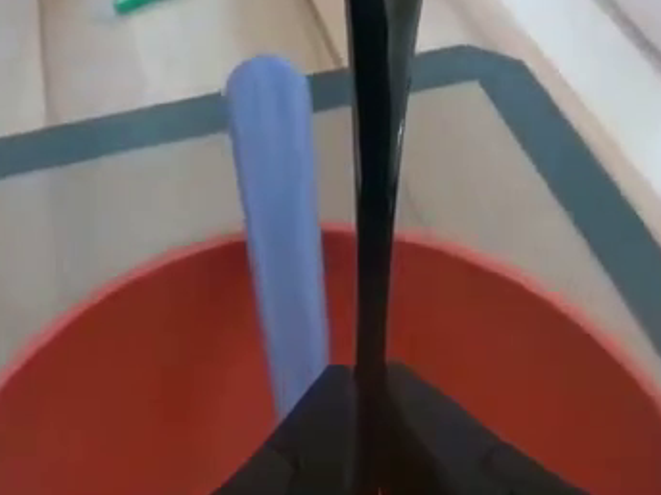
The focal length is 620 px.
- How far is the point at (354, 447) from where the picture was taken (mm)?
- It's roughly 73 mm from the lens.
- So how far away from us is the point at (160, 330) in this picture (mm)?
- It's roughly 143 mm from the lens.
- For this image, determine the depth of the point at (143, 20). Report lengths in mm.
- It's 316 mm away.
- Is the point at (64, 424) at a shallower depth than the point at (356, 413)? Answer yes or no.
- no
